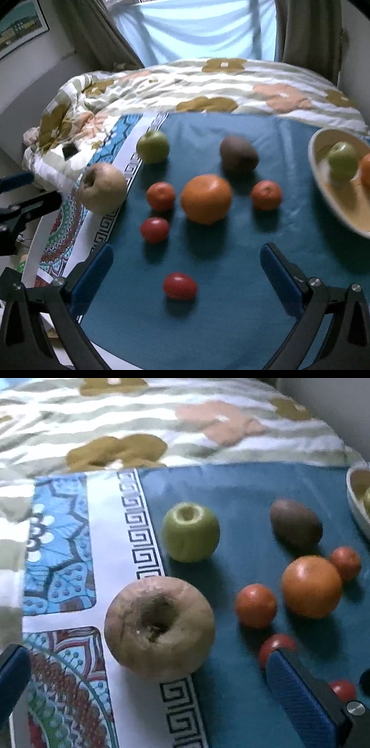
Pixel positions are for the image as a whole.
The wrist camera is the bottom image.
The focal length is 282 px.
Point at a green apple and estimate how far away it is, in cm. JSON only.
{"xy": [191, 532], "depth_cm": 22.5}
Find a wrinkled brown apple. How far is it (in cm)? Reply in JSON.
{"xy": [160, 628], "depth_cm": 16.6}
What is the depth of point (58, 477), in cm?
32.1
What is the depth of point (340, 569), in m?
0.240
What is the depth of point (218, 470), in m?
0.342
